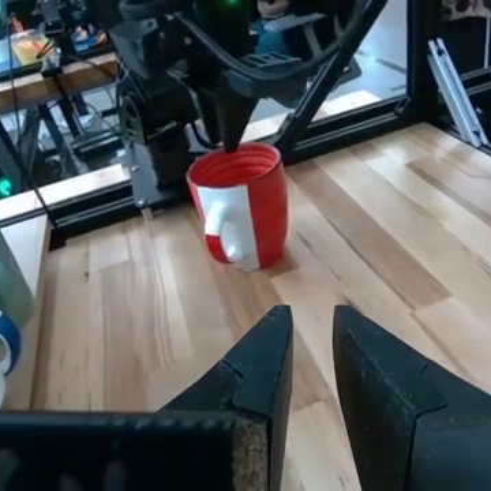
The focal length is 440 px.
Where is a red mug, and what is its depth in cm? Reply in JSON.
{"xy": [229, 190], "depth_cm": 37.4}
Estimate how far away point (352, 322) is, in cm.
9.2
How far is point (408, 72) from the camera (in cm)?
60.5
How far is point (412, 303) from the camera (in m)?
0.374
